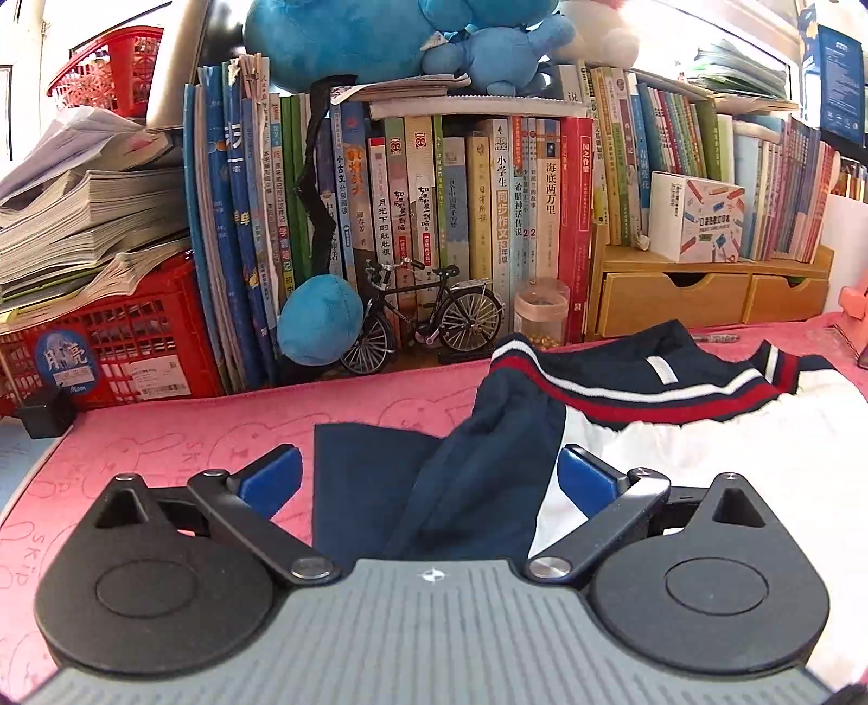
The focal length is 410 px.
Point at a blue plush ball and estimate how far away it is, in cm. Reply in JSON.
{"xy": [320, 319], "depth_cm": 30.3}
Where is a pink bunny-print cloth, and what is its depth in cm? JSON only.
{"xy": [164, 441], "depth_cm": 27.6}
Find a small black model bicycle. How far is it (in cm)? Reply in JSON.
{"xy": [465, 319], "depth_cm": 38.3}
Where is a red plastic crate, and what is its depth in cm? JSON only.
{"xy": [142, 346], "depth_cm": 29.9}
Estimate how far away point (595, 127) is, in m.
0.362
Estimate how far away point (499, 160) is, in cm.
34.1
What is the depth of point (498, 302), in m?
0.385
